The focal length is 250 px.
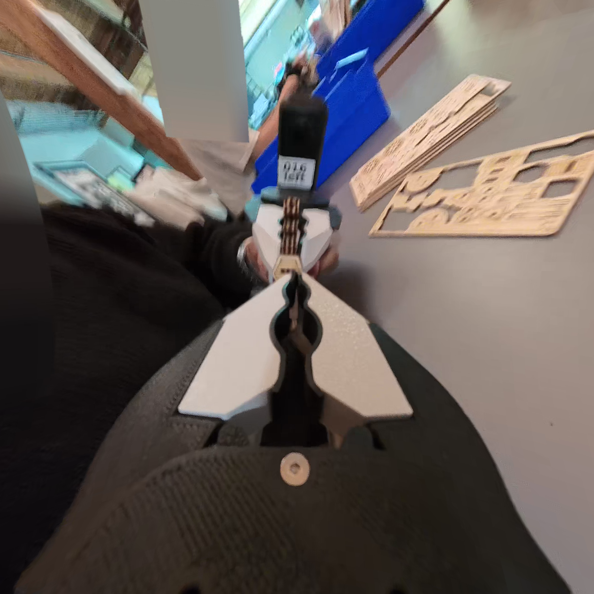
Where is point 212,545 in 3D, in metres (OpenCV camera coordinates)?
(-0.014, 0.040, 0.041)

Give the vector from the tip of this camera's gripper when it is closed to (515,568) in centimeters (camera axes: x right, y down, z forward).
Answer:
(3.4, 5.7, -11.4)

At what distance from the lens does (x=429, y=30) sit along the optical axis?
1.804ft

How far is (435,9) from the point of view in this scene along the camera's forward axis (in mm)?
586

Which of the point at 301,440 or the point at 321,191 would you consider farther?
the point at 321,191

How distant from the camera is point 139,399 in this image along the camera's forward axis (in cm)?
6.7

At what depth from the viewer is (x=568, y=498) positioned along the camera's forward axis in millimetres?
103

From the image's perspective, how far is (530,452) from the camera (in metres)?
0.117

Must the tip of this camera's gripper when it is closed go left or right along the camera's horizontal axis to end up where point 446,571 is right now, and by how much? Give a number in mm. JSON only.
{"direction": "right", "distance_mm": 23}

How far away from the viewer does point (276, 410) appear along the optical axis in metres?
0.244

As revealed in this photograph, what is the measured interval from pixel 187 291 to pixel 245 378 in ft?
0.848

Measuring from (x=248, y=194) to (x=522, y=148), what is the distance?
0.982 metres

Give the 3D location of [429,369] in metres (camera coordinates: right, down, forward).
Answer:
(0.090, 0.049, 0.170)

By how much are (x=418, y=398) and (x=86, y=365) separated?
0.227 meters

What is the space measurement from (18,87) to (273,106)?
3.374 m

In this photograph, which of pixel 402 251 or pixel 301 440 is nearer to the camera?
pixel 301 440

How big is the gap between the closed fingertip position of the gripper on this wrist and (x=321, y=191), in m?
0.396

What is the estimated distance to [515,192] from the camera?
19.3cm

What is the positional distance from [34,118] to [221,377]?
5.421 m

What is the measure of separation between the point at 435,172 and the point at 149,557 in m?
0.340

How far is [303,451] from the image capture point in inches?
2.07

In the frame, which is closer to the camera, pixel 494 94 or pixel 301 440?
pixel 301 440

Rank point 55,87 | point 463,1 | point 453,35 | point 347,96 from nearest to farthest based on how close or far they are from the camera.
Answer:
point 347,96 < point 453,35 < point 463,1 < point 55,87

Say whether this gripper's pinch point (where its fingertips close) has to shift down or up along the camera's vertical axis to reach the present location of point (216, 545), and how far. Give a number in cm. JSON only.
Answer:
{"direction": "down", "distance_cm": 5.5}

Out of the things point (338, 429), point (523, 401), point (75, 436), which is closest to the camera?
point (338, 429)

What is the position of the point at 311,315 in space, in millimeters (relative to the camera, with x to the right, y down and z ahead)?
(6, 8, 101)

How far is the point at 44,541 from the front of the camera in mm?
133
